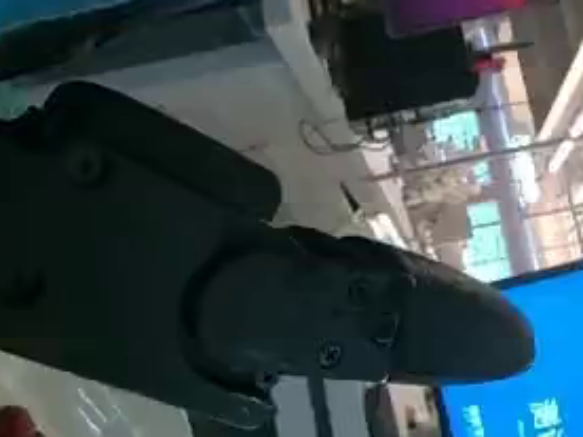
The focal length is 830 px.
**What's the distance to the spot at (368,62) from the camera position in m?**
2.11 metres

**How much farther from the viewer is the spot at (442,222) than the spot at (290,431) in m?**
3.85 metres

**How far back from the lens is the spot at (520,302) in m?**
1.40 metres

